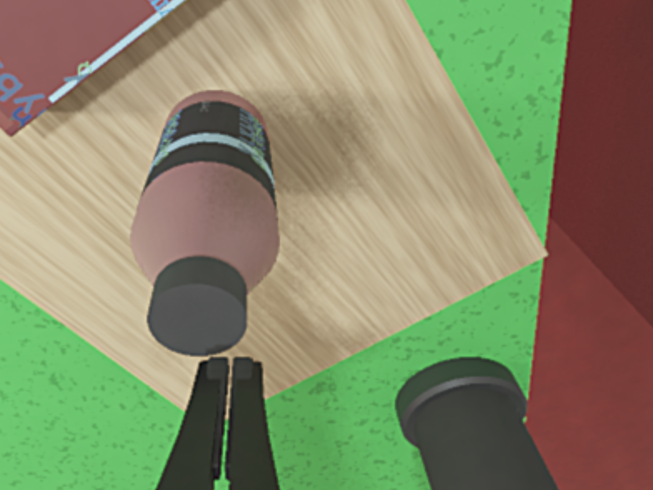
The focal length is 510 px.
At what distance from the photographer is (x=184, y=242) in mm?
154

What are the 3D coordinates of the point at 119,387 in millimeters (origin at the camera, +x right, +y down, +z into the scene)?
(-149, 101, 350)

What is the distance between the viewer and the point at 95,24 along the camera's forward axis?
181 millimetres

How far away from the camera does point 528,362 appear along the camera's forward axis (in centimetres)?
38.6

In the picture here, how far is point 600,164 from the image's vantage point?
869mm

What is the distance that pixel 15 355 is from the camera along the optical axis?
0.319 metres

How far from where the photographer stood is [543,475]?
324mm

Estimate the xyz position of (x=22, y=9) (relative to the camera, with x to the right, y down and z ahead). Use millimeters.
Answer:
(-115, -89, 173)

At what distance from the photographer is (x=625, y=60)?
0.751 meters

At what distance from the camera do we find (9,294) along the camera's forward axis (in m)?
0.289
